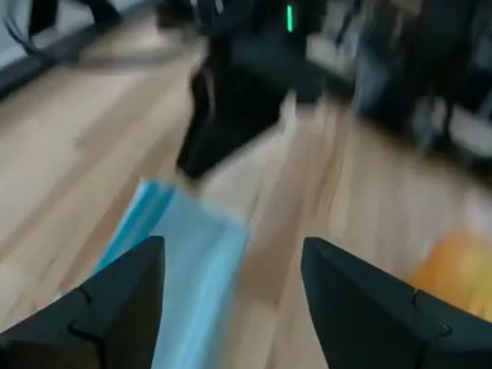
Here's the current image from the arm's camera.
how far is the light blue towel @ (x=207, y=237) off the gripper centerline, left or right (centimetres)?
left 0.8
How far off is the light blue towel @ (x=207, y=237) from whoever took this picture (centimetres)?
31.6
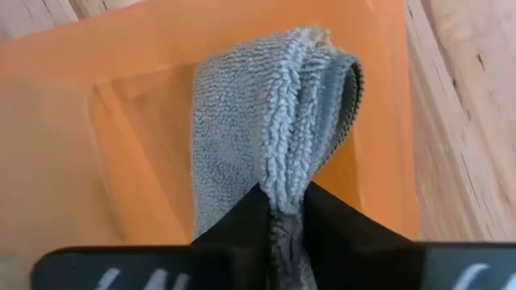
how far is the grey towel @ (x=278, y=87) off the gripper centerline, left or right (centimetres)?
left 0.4
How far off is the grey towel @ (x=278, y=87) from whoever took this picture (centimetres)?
9.4
